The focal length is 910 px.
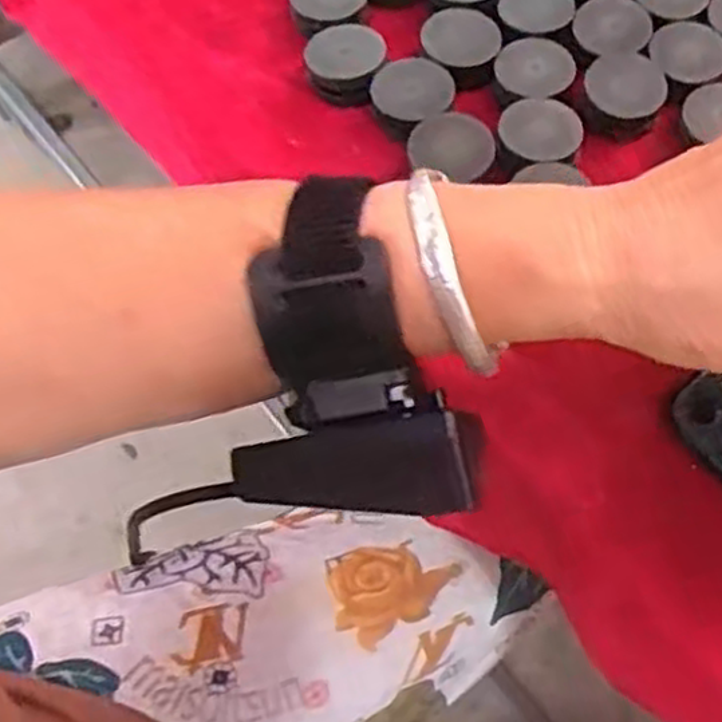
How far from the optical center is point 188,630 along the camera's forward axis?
421 millimetres

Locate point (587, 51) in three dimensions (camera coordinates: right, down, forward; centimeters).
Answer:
(9.4, -12.9, 36.7)

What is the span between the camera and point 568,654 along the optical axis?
96.4 cm

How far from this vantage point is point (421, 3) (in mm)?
392

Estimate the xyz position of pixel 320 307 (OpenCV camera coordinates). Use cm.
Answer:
(-0.9, -1.4, 24.2)

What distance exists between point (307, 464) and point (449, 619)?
0.655 feet

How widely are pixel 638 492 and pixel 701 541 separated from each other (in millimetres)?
26

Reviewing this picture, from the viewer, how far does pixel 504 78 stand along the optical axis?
1.203 feet

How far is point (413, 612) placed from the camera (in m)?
0.429

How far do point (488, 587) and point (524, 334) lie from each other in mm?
227

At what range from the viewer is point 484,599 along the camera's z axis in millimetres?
437

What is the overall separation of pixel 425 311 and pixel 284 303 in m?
0.038

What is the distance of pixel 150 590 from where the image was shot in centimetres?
44.0

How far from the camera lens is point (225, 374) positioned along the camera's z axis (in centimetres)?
25.3

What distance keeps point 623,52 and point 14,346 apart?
0.259m

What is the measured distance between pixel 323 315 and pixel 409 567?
221mm

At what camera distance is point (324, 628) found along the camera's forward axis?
42.5cm

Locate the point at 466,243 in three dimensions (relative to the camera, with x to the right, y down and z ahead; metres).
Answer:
(0.028, -0.031, 0.239)
